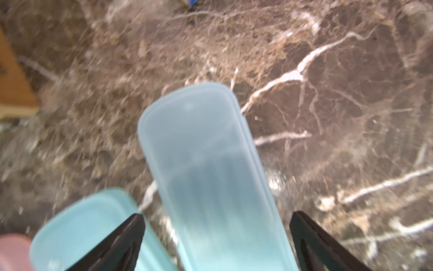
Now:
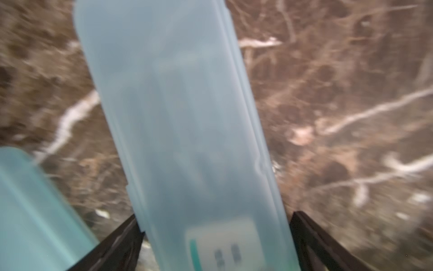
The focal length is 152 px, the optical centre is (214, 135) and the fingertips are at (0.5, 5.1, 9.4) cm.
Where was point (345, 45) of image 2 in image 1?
[360, 136]
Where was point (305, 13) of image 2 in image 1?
[330, 114]
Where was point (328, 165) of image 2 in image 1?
[347, 226]
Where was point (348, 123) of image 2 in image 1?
[362, 194]
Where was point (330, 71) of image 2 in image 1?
[348, 156]
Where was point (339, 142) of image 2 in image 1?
[355, 209]
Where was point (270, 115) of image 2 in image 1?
[302, 187]
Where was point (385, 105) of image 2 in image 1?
[390, 181]
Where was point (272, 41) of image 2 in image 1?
[305, 133]
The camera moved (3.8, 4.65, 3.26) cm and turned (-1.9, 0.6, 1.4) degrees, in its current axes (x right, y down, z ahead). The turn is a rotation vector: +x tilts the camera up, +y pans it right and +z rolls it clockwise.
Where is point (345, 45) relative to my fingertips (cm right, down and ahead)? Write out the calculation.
Same point in image 1: (360, 136)
Lens distortion: small
Corrected for the turn = (360, 136) rotated by (1.9, -0.6, -1.4) degrees = (357, 127)
Shift in y = 127 - 45 = 82 px
Pixels from centre = 127 - 135 = -8 px
Depth = (focal length * move down - pixels from centre * move ahead) / shift = (152 * 4.65 - (-8) * 3.26) / 82 = (706.8 - (-26.08)) / 82 = 732.88 / 82 = 8.9 cm
Right of the camera ~ 7.8 cm
Down from the camera ~ -5.0 cm
Offset = (right, down, depth) - fingertips = (7.8, -5.0, 8.9) - (0.5, 5.1, 9.4) = (7.3, -10.1, -0.5) cm
Would closing now pinch that exact spot? no
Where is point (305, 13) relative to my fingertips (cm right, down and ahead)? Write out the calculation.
Same point in image 1: (330, 114)
Lens distortion: small
Corrected for the turn = (330, 114) rotated by (1.9, -0.6, -1.4) degrees = (328, 106)
Shift in y = 106 - 13 = 93 px
Pixels from centre = 106 - 135 = -29 px
Depth = (focal length * move down - pixels from centre * move ahead) / shift = (152 * 4.65 - (-29) * 3.26) / 93 = (706.8 - (-94.54)) / 93 = 801.34 / 93 = 8.6 cm
Right of the camera ~ 5.2 cm
Down from the camera ~ -6.5 cm
Offset = (right, down, depth) - fingertips = (5.2, -6.5, 8.6) - (0.5, 5.1, 9.4) = (4.7, -11.6, -0.8) cm
Would closing now pinch that exact spot? no
